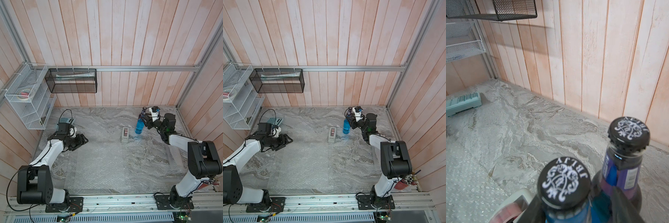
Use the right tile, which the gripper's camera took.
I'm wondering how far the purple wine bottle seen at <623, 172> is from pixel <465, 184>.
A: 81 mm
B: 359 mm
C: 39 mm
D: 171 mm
B: 359 mm
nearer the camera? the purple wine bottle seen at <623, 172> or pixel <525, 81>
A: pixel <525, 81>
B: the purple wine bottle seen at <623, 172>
B: the purple wine bottle seen at <623, 172>
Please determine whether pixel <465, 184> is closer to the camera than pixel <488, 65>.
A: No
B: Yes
B: Yes
